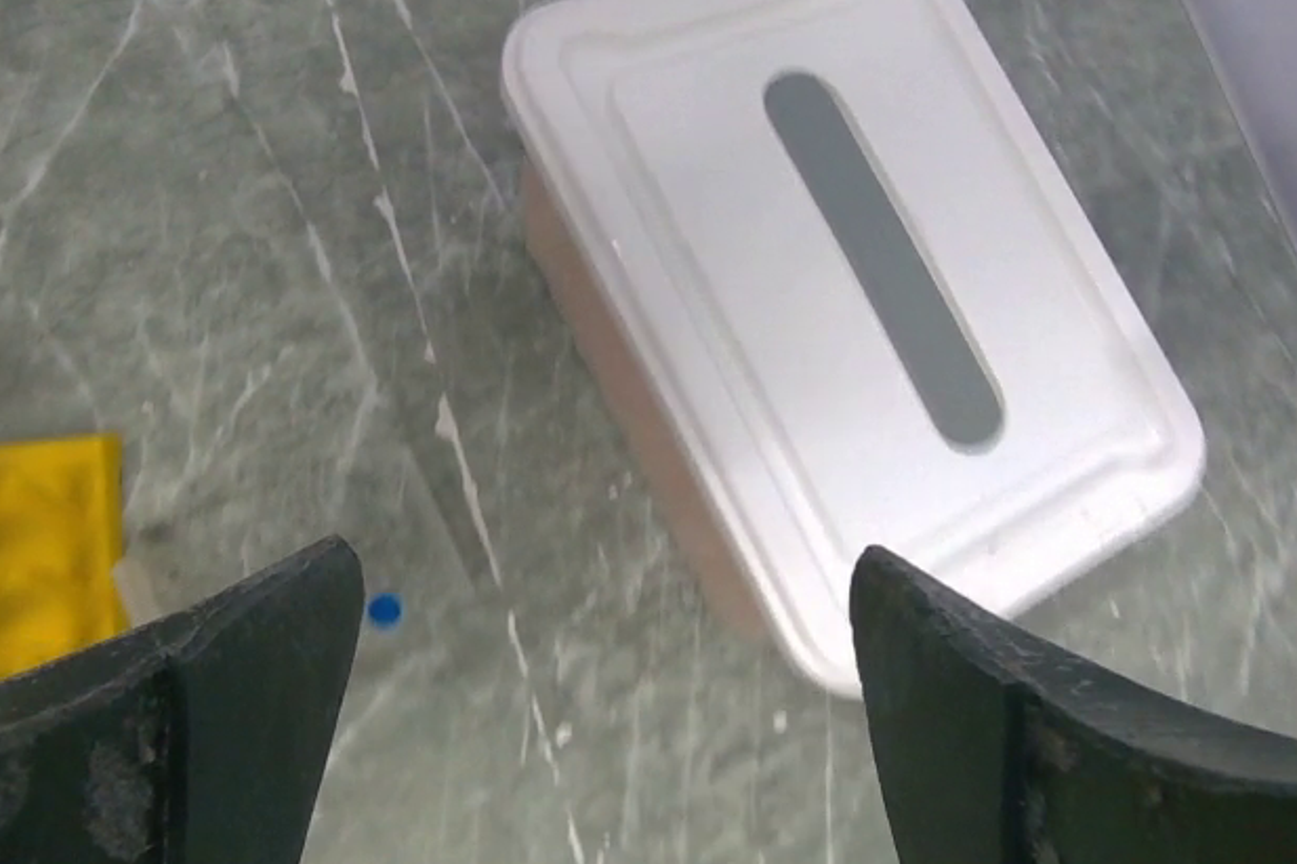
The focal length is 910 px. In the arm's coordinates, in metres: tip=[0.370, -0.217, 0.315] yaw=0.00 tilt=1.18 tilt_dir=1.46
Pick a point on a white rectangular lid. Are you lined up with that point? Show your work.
White rectangular lid: pixel (923, 400)
Where the gripper would land, going straight down: (462, 650)
Offset right in the image ≈ 0.156 m
Offset up in the image ≈ 0.089 m
Image right, in the arm's axes = (cos(yaw), sin(yaw)) = (cos(0.00), sin(0.00)) = (1.000, 0.000)
Image up, in the arm's axes = (-sin(yaw), cos(yaw)) = (0.000, 1.000)
Move = offset right · image right + offset up · image up = 0.156 · (1.000, 0.000) + 0.089 · (0.000, 1.000) = (0.156, 0.089) m
Goal = tip + move = (0.370, -0.217) + (0.156, 0.089) = (0.526, -0.128) m
Distance to move = √(0.156² + 0.089²) = 0.180 m
Lined up (within 0.02 m)? 0.180 ≥ 0.02, so no
